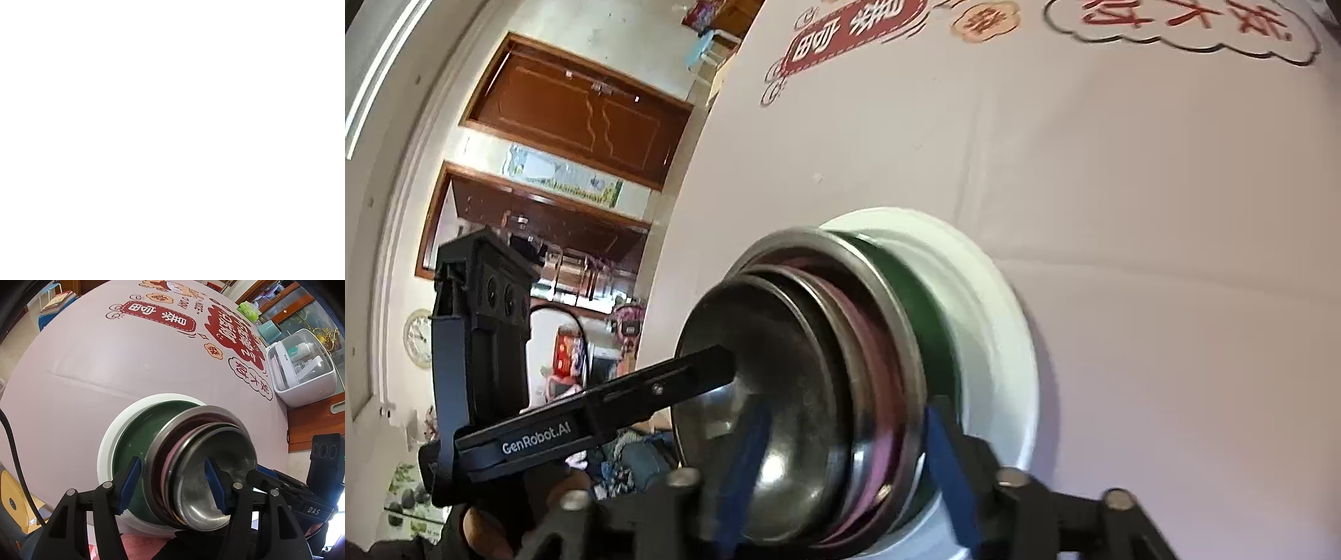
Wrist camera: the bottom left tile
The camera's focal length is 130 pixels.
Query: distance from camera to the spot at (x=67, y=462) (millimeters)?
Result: approximately 146 millimeters
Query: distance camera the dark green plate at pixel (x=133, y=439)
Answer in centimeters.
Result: approximately 15.3 centimeters
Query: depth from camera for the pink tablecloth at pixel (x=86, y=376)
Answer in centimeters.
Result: approximately 17.5 centimeters
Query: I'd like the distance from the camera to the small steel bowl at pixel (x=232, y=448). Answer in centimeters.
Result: approximately 13.0 centimeters
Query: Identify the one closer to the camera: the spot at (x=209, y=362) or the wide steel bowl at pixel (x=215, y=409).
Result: the wide steel bowl at pixel (x=215, y=409)
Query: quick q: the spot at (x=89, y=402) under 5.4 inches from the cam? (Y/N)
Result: N
